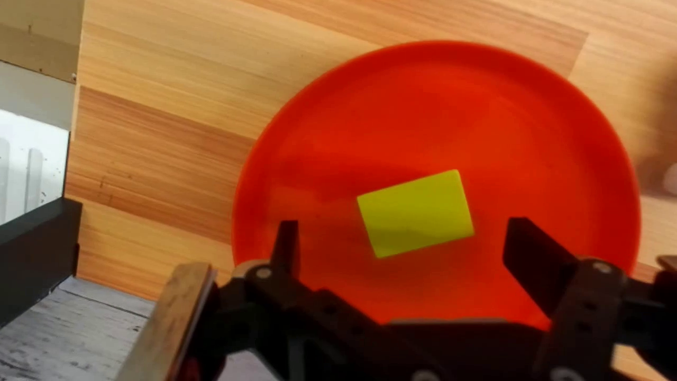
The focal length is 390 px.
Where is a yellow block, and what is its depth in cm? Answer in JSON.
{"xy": [415, 214], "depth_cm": 18.6}
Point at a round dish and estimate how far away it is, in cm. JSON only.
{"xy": [449, 121], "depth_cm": 18.7}
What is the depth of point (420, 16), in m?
0.178
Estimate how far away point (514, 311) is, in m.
0.209
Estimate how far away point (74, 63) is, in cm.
30.1
